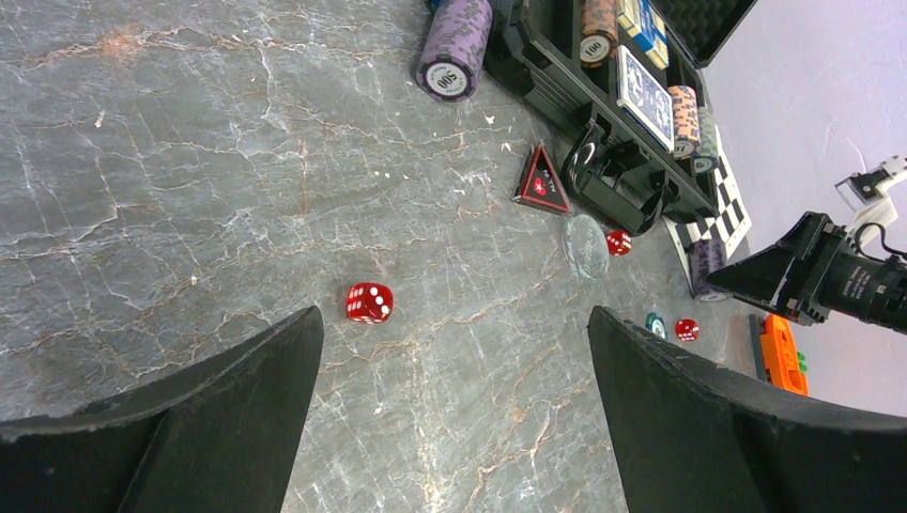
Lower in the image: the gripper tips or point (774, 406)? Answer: In the image, point (774, 406) appears lower than the gripper tips.
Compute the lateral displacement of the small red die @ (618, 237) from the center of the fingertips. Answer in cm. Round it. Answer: 15 centimeters right, more or less.
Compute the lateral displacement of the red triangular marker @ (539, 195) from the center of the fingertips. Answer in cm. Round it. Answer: 6 centimeters right, more or less.
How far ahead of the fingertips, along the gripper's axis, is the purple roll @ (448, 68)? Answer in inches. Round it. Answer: Roughly 8 inches ahead of the tips.
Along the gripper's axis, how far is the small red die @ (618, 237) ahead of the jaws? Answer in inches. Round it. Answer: That'd be 8 inches.
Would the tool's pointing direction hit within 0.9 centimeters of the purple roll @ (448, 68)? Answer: No
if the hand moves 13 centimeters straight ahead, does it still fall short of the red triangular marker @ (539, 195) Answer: Yes
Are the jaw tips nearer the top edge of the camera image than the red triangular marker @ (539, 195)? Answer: No.
